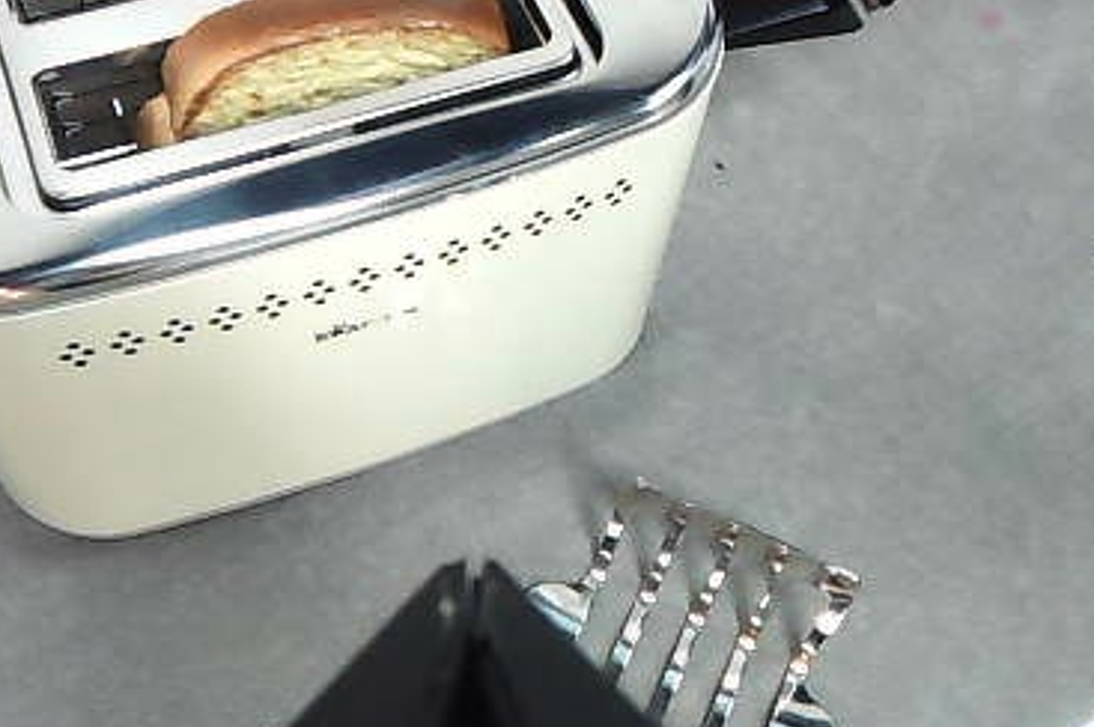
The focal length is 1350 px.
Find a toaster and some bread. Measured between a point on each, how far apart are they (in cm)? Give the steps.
Toaster: pixel (192, 329), depth ≈ 36.0 cm
Bread: pixel (299, 49), depth ≈ 34.7 cm
Gap in the image plane ≈ 7.8 cm
Depth gap = 36.0 − 34.7 = 1.3 cm
Distance = √(gap in the image plane² + depth gap²) = √(7.8² + 1.3²) = 7.9 cm
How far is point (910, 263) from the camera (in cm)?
55.6
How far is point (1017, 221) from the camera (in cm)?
56.8
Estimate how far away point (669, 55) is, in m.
0.370
